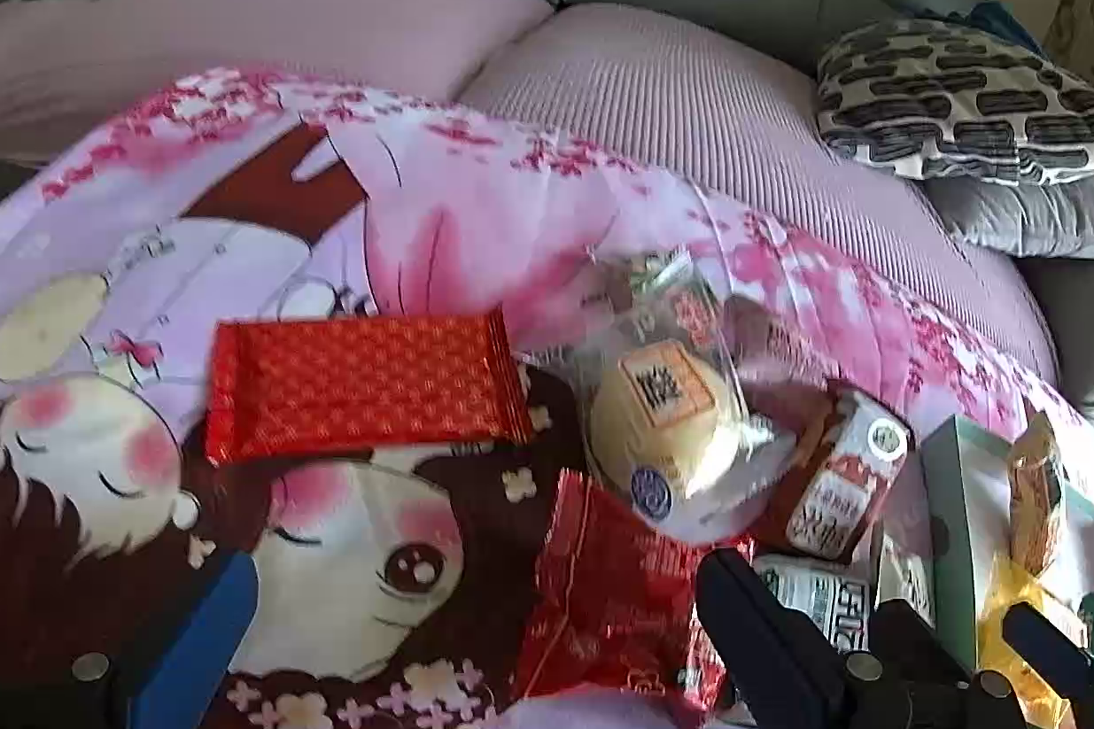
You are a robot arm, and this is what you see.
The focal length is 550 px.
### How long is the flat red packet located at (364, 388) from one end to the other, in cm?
I make the flat red packet located at (364, 388) about 12.0cm.

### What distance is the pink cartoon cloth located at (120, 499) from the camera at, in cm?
It's about 16.7cm away.

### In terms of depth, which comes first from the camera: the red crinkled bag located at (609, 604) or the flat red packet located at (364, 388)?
The red crinkled bag is nearer.

